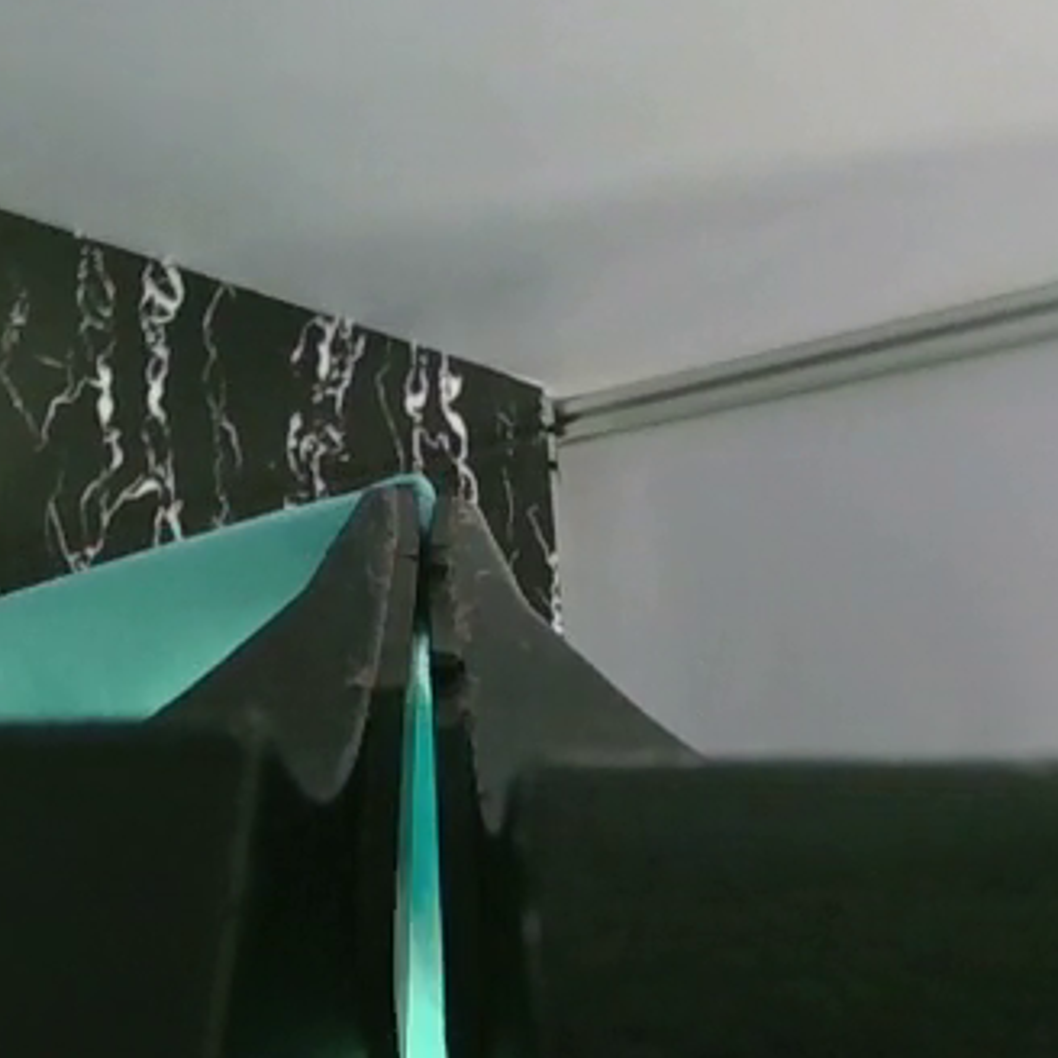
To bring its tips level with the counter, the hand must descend 0.418m.
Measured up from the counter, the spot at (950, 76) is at 0.396m.
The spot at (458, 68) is 0.245m above the counter.
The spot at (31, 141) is 0.067m above the counter.
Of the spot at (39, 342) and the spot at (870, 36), the spot at (870, 36) is higher.
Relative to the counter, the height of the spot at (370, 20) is 0.242m.
